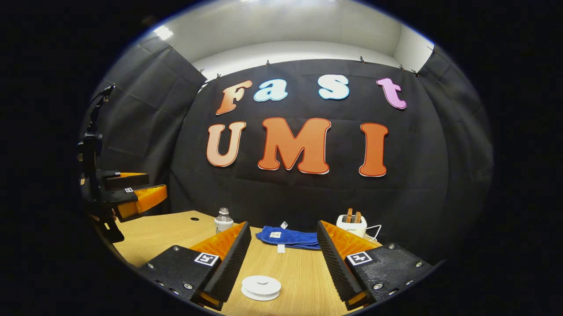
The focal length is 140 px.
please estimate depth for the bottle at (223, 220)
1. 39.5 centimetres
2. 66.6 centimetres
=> 1. 39.5 centimetres
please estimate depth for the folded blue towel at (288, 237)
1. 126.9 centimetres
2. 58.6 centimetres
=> 2. 58.6 centimetres
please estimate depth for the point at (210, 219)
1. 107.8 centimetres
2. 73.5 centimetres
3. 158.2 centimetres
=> 2. 73.5 centimetres
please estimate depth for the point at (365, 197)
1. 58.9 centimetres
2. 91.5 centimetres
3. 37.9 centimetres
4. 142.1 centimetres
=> 1. 58.9 centimetres
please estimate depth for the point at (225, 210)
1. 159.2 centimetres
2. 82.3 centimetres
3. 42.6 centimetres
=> 3. 42.6 centimetres
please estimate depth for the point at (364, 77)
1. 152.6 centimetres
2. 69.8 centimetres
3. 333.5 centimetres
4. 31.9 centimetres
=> 2. 69.8 centimetres
